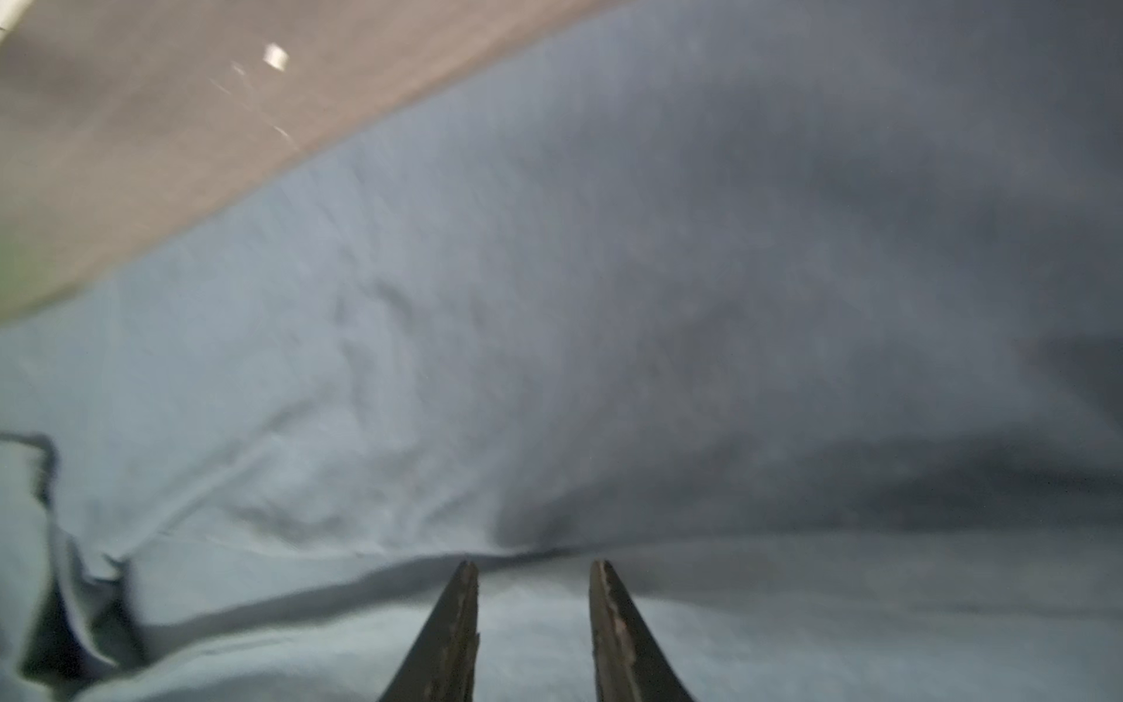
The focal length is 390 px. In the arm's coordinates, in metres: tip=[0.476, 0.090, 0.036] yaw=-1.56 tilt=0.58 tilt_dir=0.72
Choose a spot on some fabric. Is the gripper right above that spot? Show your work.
Fabric: at (607, 303)
Spot straight below the gripper: (559, 542)
Gap right in the image ≈ 0.015 m
Gap up in the image ≈ 0.063 m
Image right, in the arm's axes = (cos(yaw), sin(yaw)) = (cos(-1.56), sin(-1.56)) = (0.011, -1.000)
Image up, in the arm's axes = (-sin(yaw), cos(yaw)) = (1.000, 0.011)
Move = gap right × image right + gap up × image up = 0.015 × (0.011, -1.000) + 0.063 × (1.000, 0.011) = (0.063, -0.014) m
Goal = tip + move = (0.476, 0.090) + (0.063, -0.014) = (0.539, 0.076) m
Distance to move = √(0.063² + (-0.014)²) = 0.065 m
Lined up (within 0.02 m)? 0.065 ≥ 0.02, so no
